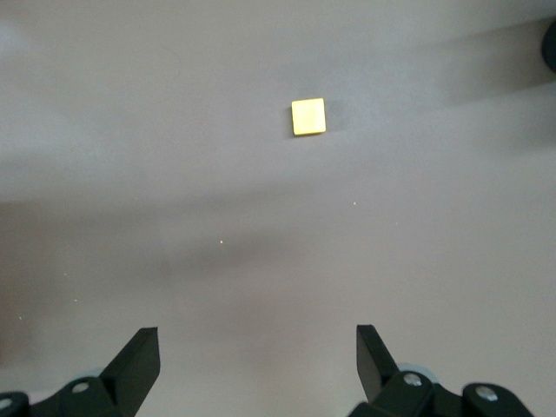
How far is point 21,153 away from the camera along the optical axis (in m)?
0.602

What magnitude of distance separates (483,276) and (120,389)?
24.91 inches

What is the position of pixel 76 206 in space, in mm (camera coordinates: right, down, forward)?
(-374, -7, 614)

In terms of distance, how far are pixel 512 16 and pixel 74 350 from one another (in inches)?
38.34

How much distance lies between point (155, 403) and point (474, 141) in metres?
0.775

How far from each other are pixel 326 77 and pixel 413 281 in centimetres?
38.4

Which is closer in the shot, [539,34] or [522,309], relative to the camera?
[539,34]

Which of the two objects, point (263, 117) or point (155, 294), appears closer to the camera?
point (263, 117)

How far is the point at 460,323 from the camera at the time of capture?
60.7 centimetres

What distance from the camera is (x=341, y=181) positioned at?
0.578m

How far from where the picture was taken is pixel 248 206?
59.5cm

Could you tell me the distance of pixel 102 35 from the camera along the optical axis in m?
0.558

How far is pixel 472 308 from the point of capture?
1.972ft

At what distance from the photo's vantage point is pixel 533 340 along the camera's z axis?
0.604m

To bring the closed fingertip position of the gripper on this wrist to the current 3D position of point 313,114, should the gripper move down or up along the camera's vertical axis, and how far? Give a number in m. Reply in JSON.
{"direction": "up", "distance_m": 0.209}

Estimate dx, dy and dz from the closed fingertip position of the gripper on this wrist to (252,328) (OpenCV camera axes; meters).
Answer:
(-0.042, 0.165, 0.471)

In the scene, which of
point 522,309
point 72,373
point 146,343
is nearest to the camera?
point 146,343

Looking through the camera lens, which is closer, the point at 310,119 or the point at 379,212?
the point at 310,119

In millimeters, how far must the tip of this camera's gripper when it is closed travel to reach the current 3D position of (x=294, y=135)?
448

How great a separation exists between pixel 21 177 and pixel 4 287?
22.2 cm

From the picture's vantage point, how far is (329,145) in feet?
1.868

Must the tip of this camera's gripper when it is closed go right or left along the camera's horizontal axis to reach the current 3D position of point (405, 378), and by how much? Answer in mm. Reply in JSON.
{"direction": "right", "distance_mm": 51}

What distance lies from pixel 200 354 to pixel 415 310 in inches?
16.39

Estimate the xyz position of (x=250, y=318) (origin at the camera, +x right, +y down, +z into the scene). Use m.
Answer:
(-0.056, 0.204, 0.631)

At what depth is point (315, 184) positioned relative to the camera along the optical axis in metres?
0.582

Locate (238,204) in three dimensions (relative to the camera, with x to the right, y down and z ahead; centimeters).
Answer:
(-7.4, -0.9, 59.6)

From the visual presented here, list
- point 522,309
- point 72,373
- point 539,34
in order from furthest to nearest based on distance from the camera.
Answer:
point 72,373, point 522,309, point 539,34
